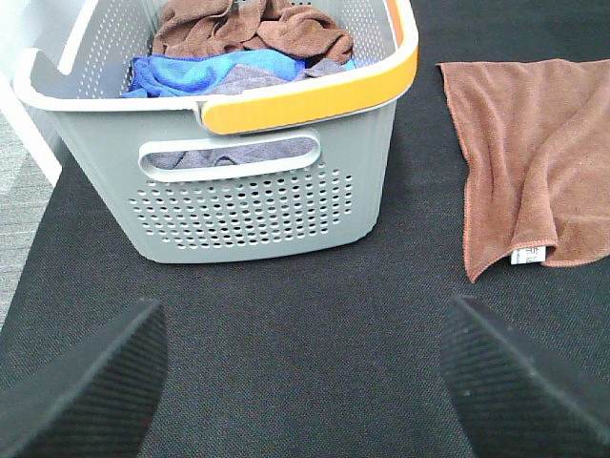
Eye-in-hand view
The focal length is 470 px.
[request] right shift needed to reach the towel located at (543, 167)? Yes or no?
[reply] yes
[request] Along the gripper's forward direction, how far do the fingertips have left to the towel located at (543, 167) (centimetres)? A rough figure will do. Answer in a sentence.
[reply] Ignoring sideways offset, the towel located at (543, 167) is ahead of the fingertips along the gripper's pointing direction by 33cm.
